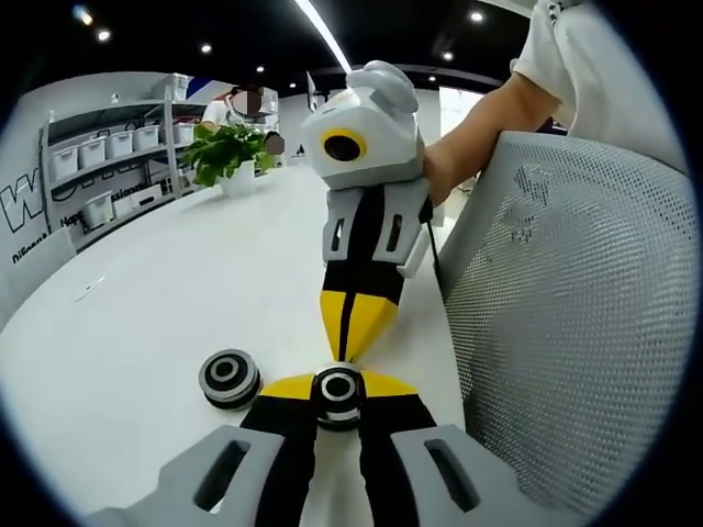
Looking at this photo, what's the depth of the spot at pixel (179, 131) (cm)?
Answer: around 173.1 cm
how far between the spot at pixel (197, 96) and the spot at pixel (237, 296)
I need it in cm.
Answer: around 392.9 cm
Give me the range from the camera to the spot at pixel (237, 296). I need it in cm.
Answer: around 22.9 cm
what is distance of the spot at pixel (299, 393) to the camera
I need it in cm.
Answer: around 8.4 cm
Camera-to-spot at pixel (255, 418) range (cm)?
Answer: around 6.3 cm
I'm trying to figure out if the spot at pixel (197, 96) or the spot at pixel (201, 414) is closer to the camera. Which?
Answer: the spot at pixel (201, 414)
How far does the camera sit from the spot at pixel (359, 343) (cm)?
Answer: around 13.7 cm
